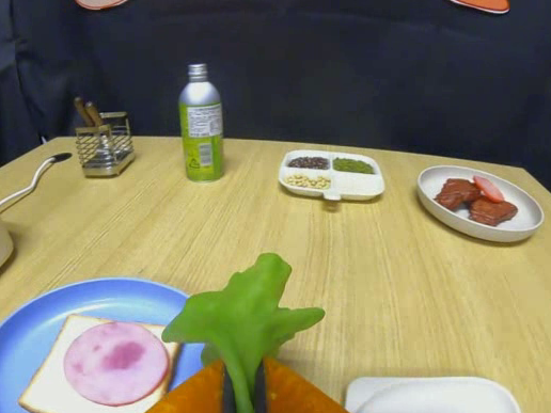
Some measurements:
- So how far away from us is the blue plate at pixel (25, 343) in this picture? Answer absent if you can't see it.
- 0.215 m
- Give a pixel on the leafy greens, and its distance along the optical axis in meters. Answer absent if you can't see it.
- (242, 318), 0.158 m
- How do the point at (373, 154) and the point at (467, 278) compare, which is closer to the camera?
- the point at (467, 278)
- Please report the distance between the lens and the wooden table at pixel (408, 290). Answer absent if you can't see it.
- 0.324 m
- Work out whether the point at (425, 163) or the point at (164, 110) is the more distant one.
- the point at (164, 110)
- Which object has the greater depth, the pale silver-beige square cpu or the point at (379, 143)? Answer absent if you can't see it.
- absent
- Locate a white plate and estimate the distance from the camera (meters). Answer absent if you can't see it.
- (481, 203), 0.449 m
